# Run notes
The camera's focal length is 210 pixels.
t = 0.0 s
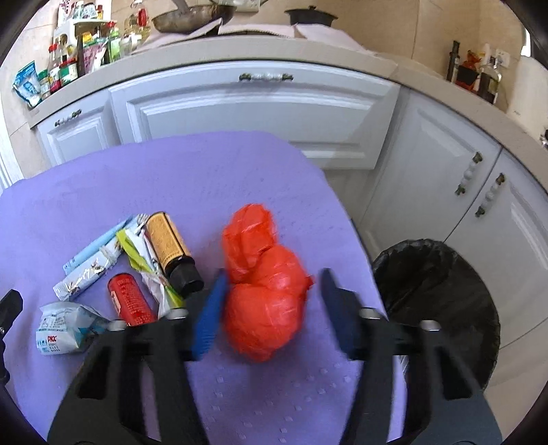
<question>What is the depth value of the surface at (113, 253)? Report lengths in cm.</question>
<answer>13.4 cm.</answer>
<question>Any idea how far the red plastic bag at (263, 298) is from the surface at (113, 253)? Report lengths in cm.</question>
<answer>13.4 cm.</answer>
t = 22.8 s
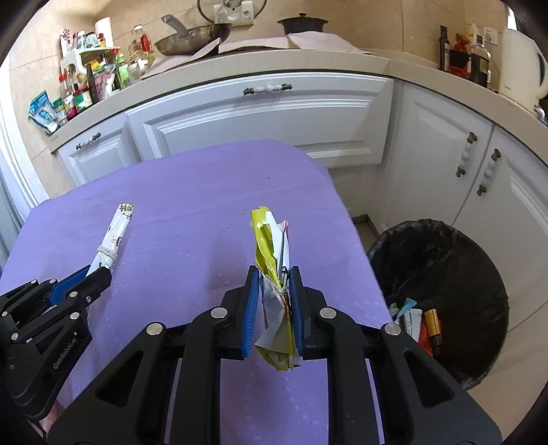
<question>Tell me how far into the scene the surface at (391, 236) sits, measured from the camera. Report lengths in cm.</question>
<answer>28.4 cm.</answer>
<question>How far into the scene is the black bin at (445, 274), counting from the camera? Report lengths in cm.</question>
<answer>27.7 cm.</answer>
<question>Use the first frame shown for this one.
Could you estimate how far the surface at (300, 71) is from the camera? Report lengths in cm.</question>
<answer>40.1 cm.</answer>
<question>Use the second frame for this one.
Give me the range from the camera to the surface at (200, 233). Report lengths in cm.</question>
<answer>20.8 cm.</answer>
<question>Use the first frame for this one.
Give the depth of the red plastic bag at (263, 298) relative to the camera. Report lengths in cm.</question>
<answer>9.2 cm.</answer>
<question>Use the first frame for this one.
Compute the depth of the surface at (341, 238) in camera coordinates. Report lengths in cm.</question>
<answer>17.0 cm.</answer>
